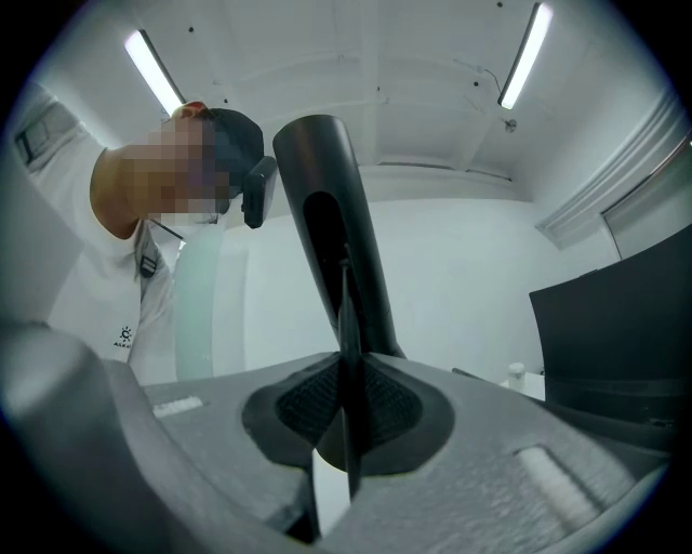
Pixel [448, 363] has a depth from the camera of 117 centimeters.
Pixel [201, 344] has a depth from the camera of 102 centimeters.
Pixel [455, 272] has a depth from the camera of 141 centimeters.
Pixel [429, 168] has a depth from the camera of 204 centimeters.
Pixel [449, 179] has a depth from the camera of 200 centimeters.
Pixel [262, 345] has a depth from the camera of 137 centimeters.
